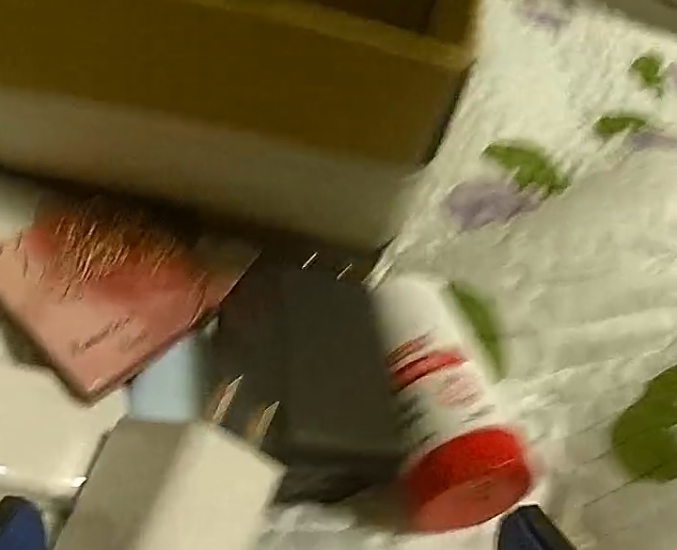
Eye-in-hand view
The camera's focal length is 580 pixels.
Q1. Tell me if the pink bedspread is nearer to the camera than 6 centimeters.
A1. I can't spot any pink bedspread.

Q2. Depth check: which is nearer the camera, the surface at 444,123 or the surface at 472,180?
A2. The surface at 444,123.

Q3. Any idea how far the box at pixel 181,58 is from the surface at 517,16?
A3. 29.1 centimeters.

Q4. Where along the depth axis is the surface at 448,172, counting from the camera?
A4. 26.2 centimeters.

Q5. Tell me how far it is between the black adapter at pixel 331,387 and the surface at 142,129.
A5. 9.4 centimeters.

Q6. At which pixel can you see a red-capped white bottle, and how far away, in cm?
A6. 453,425, 14.3 centimeters

